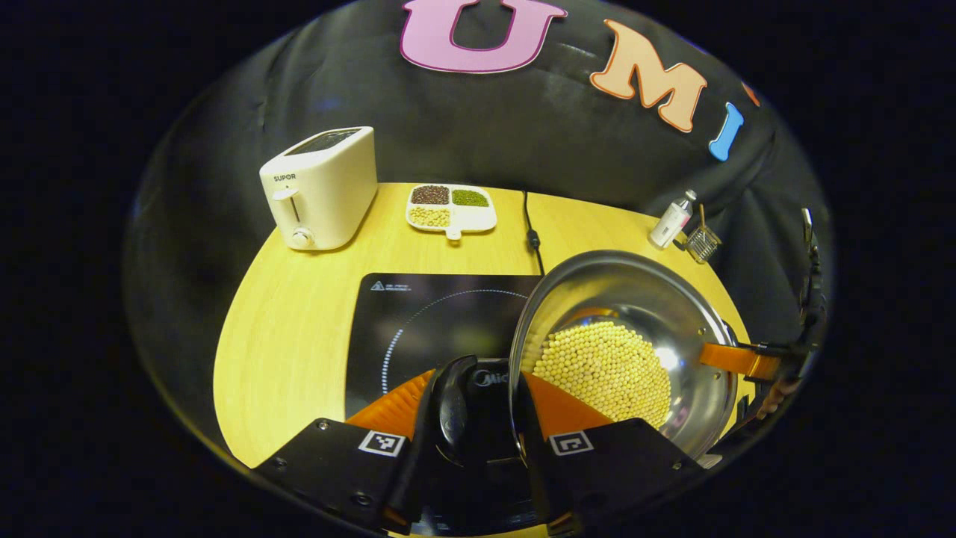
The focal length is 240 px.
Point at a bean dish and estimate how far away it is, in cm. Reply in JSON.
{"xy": [450, 207], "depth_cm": 40.4}
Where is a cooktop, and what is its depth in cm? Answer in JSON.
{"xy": [433, 322], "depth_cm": 21.4}
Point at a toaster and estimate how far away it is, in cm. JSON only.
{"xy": [322, 187], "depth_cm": 22.0}
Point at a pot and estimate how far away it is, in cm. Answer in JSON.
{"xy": [621, 336], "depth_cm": 21.5}
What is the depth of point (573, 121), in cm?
37.2
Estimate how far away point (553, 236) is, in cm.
42.3
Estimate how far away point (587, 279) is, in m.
0.20
